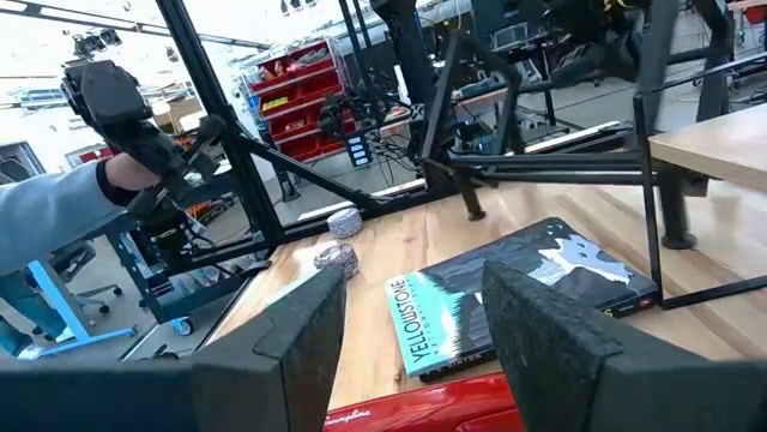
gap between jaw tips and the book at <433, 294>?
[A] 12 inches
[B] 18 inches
[A] 12 inches
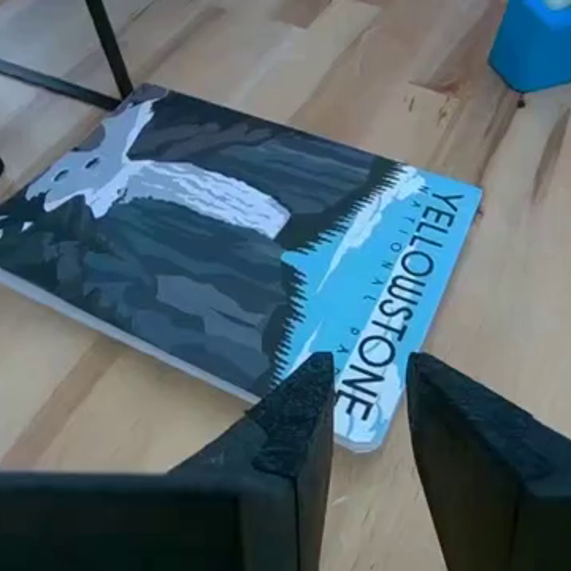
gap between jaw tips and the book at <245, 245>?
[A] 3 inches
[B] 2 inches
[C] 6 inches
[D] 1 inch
[C] 6 inches
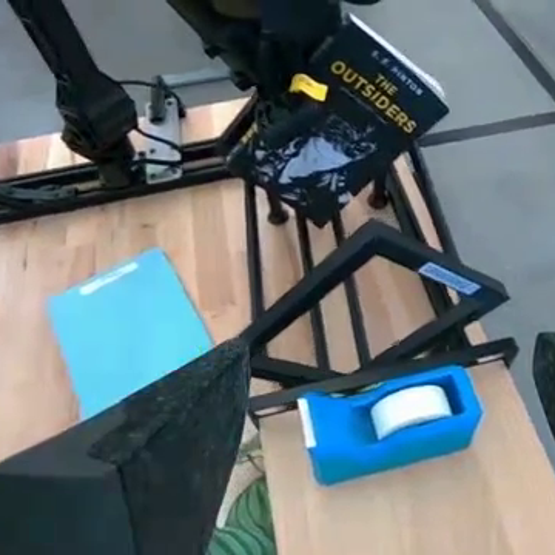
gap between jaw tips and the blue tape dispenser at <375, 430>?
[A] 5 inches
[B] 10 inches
[B] 10 inches
